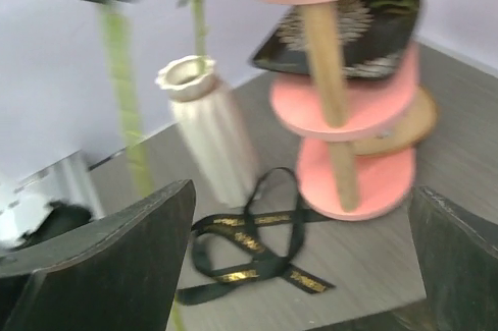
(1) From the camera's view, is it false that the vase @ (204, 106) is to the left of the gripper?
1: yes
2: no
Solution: 2
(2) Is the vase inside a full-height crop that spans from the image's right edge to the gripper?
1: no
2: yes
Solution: 1
